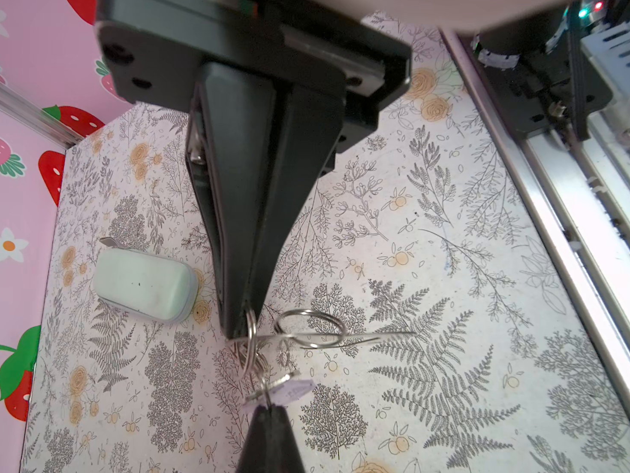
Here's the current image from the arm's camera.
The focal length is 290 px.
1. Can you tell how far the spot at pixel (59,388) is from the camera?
I'd estimate 0.378 metres.
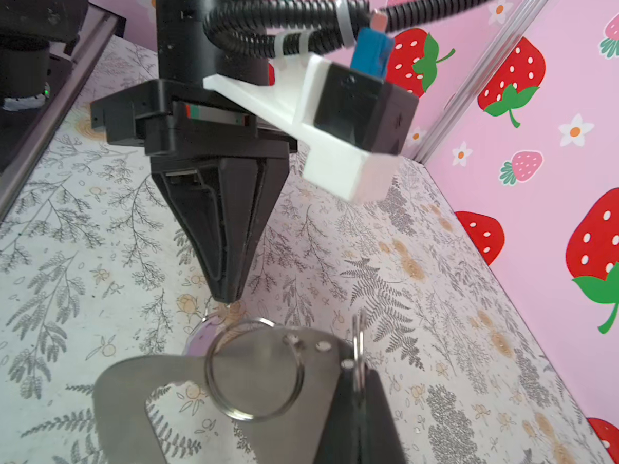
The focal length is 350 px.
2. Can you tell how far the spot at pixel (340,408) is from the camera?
I'd estimate 0.081 metres.
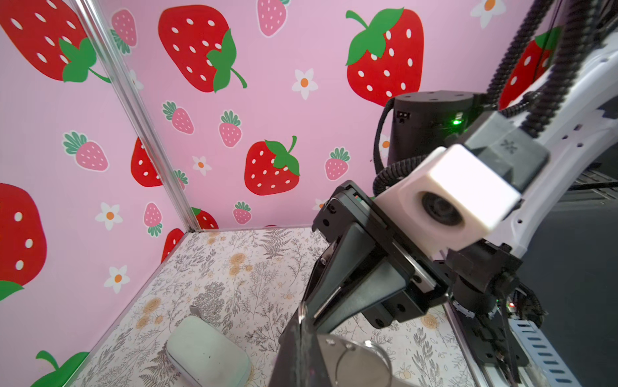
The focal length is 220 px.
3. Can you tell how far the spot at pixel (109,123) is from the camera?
I'd estimate 0.555 metres.
